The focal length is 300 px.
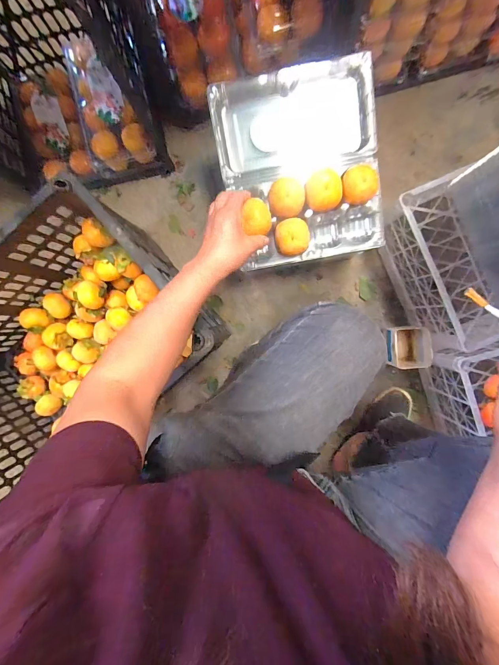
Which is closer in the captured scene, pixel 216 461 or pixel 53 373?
pixel 216 461

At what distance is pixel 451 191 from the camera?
539 millimetres

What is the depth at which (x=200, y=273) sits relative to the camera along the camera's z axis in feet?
1.28

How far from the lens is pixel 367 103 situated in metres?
0.50

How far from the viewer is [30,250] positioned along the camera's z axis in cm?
52.7

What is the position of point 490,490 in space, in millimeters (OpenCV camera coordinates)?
(242, 159, 306)

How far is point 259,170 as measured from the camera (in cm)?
53.4

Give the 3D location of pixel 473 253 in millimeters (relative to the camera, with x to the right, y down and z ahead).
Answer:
(403, -141, 547)

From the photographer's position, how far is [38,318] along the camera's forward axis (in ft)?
2.08

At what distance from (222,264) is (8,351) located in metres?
0.65

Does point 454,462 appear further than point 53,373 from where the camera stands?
No

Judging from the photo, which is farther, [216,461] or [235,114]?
[235,114]

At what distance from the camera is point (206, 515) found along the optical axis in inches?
8.36

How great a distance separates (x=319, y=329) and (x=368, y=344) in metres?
0.06

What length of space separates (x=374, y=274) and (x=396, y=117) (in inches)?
14.33

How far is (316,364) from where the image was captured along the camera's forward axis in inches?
14.82

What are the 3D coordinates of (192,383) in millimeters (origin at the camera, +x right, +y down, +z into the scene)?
(-136, 123, 732)

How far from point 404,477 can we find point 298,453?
150 mm

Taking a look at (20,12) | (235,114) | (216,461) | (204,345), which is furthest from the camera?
(20,12)

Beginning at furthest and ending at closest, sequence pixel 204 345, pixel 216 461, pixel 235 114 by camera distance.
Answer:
pixel 235 114, pixel 204 345, pixel 216 461

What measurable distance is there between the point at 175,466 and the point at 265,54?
30.02 inches

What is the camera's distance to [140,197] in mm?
741

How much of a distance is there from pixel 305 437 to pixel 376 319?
1.429 feet
